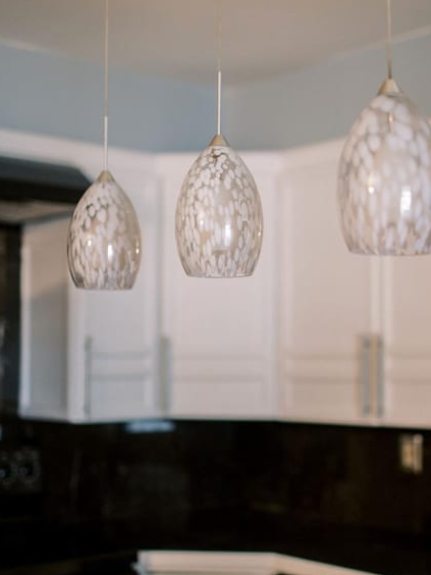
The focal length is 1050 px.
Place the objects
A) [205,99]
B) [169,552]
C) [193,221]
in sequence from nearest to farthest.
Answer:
[193,221], [169,552], [205,99]

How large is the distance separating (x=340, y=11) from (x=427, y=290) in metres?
0.95

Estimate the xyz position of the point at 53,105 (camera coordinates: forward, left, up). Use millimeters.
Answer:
(3886, 598, 672)

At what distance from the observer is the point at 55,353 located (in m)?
3.69

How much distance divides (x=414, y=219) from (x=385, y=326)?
1980 mm

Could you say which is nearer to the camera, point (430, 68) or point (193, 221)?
point (193, 221)

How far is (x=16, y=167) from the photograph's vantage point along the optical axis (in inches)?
138

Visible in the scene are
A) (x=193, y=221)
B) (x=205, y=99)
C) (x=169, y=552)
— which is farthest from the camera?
(x=205, y=99)

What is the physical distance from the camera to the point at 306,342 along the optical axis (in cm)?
375

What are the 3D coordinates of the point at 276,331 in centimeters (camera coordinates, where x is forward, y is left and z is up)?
(385, -22, -16)

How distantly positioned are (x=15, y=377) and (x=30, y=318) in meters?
0.21

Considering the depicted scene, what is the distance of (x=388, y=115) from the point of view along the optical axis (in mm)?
1545

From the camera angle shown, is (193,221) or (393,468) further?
(393,468)

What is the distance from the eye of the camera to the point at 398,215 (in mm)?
1518

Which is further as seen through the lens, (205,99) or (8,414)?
(205,99)

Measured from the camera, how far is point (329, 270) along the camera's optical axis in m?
3.68

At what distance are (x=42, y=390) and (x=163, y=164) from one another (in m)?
0.93

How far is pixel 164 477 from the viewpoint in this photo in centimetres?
414

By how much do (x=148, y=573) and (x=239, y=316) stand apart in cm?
98

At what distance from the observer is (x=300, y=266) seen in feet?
12.4

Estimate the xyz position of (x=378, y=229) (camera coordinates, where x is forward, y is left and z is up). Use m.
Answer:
(1.53, -0.24, 0.08)

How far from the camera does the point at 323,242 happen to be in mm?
3704

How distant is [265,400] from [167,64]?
4.38 feet
